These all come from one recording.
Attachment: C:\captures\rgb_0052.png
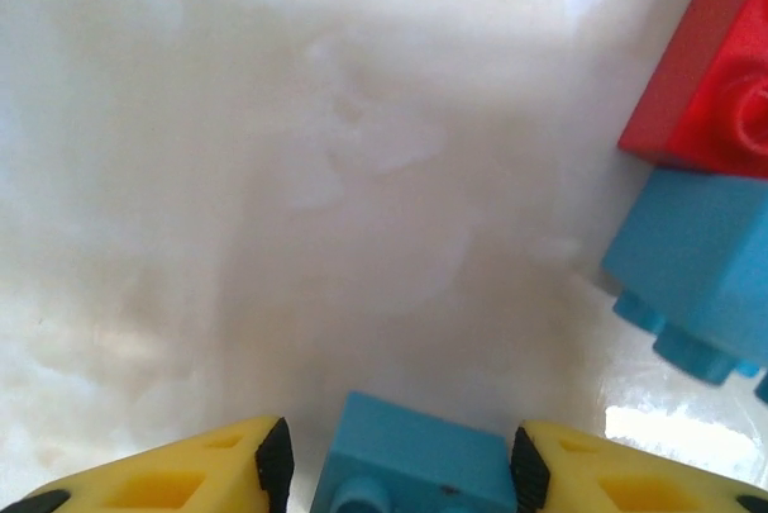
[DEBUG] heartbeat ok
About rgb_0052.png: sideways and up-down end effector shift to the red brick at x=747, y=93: 0.042 m to the right, then 0.064 m up
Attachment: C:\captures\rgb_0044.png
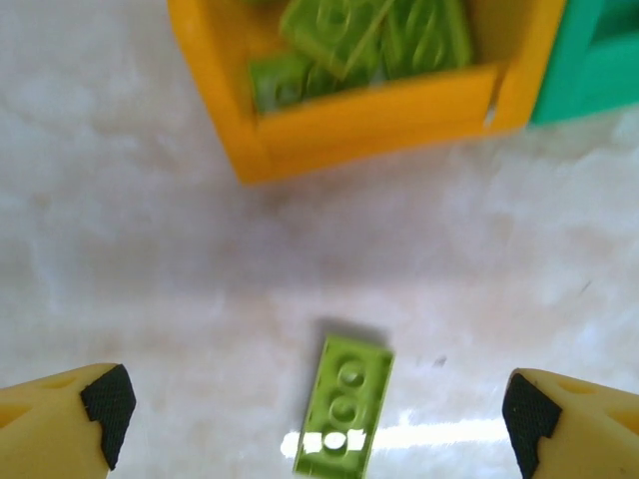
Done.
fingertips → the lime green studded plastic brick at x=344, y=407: 0.096 m
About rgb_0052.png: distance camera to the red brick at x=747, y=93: 0.060 m
